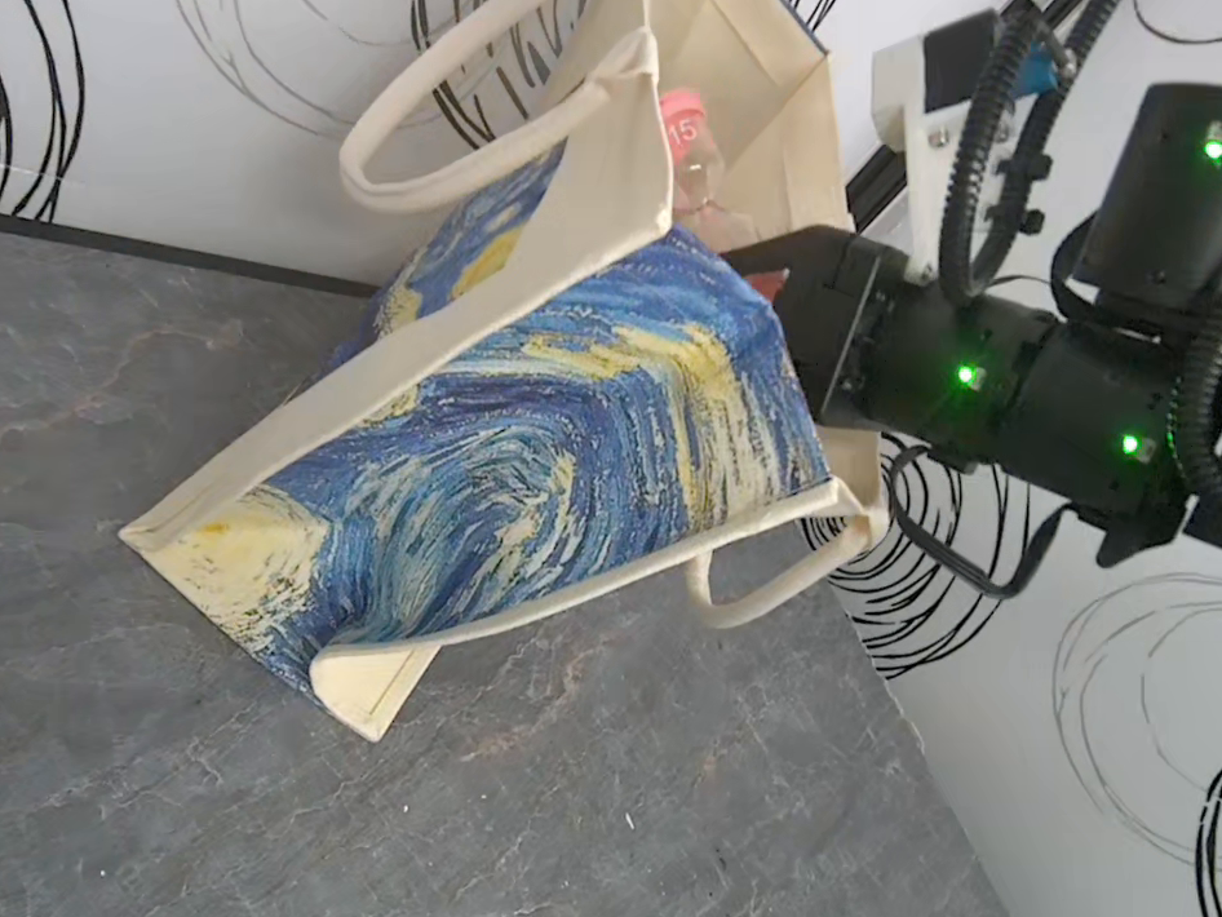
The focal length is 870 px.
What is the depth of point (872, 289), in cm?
32.1
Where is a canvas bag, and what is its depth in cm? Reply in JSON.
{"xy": [561, 302], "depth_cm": 29.0}
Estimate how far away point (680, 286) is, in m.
0.289
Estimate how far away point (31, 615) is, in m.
0.381
